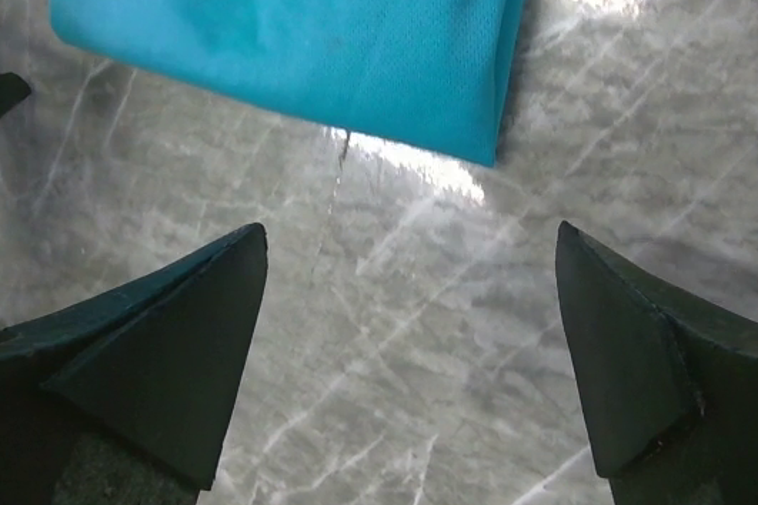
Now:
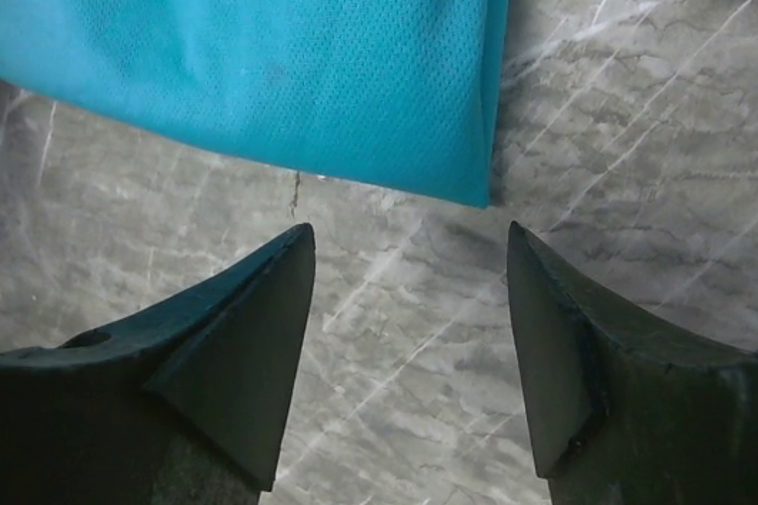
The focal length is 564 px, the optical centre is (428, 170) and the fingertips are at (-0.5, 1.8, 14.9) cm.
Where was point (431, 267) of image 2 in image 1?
[459, 212]
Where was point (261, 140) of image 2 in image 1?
[316, 102]
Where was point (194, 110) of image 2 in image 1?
[262, 75]
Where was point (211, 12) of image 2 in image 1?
out of view
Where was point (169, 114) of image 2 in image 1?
[239, 78]
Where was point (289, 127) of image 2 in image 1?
[340, 90]
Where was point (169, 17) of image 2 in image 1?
out of view
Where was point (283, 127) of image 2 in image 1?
[335, 90]
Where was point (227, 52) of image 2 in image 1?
[294, 27]
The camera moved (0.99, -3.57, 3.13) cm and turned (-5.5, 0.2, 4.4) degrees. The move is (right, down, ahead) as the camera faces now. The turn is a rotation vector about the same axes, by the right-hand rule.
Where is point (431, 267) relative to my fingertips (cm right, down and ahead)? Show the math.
Match in image 1: (459, 212)
Lens distortion: small
Without the rotation = (459, 212) rotated by (5.5, -0.2, -4.4) degrees = (458, 155)
Shift in y = 155 − 267 = -112 px
Pixels from centre = 155 − 170 = -15 px
Depth = (focal length × move down − pixels from centre × move ahead) / shift = (564 × (-3.57) − (-15) × 3.13) / (-112) = (-2013.48 − (-46.95)) / (-112) = -1966.53 / (-112) = 17.6 cm
Right of the camera = (x − centre x) × depth / focal length = (431 − 428) × 17.6 / 564 = 0.1 cm
Down from the camera = (y − centre y) × depth / focal length = (267 − 170) × 17.6 / 564 = 3.0 cm
Offset = (right, down, depth) − fingertips = (0.1, 3.0, 17.6) − (-0.5, 1.8, 14.9) = (0.6, 1.2, 2.7) cm
Would the fingertips close on that exact spot? no
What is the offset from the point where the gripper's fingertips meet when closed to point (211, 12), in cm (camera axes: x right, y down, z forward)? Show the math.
Match in image 1: out of view, so can't triangulate
Depth ≈ 16.3 cm
Right of the camera = (x − centre x) × depth / focal length = (211 − 428) × 16.3 / 564 = -6.3 cm
Down from the camera = (y − centre y) × depth / focal length = (12 − 170) × 16.3 / 564 = -4.6 cm
Offset = (right, down, depth) − fingertips = (-6.3, -4.6, 16.3) − (-0.5, 1.8, 14.9) = (-5.8, -6.4, 1.4) cm
Would the fingertips close on that exact spot? no
